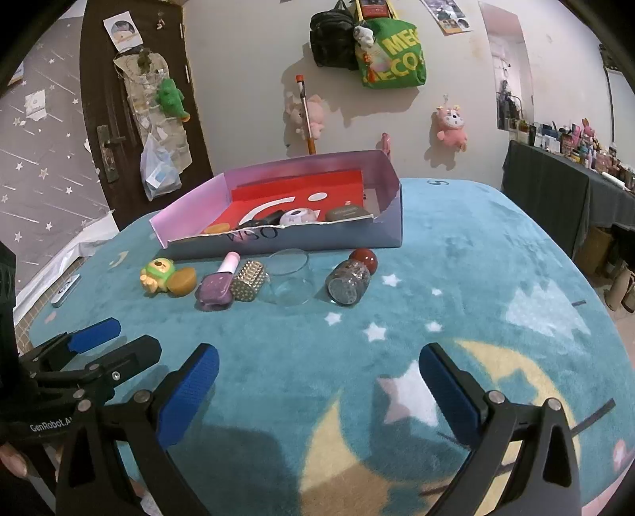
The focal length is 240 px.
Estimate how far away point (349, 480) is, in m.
0.088
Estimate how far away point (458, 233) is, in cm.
25.0
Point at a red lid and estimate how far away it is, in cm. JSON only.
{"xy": [364, 260], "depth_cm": 19.9}
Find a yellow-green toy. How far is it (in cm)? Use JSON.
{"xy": [156, 274], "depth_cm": 23.5}
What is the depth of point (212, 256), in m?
0.288
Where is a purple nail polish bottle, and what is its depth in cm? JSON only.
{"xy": [216, 284], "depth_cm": 20.9}
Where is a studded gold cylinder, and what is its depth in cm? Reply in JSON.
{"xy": [248, 281], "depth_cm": 20.4}
